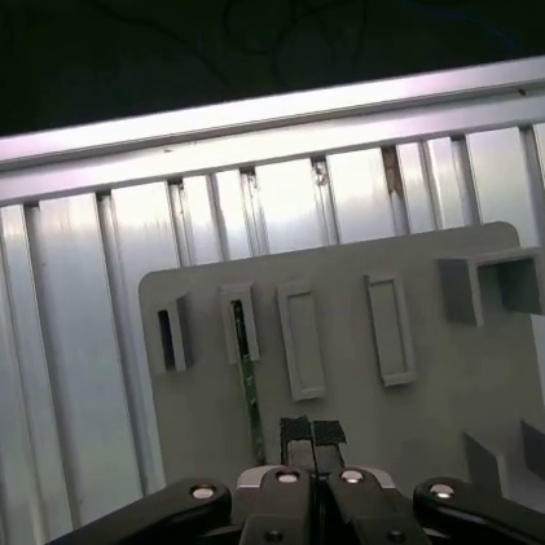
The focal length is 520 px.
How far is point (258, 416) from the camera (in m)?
0.268
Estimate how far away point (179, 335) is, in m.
0.249
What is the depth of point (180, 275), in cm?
27.2
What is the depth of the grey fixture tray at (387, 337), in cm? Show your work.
True size ~ 20.5 cm
Edges: (158, 418), (537, 367)
Size in pixels = sqrt((537 - 158)**2 + (418 - 367)**2) = 382 px
Depth = focal length * true size / size in pixels = 520 * 20.5 / 382 = 27.9 cm
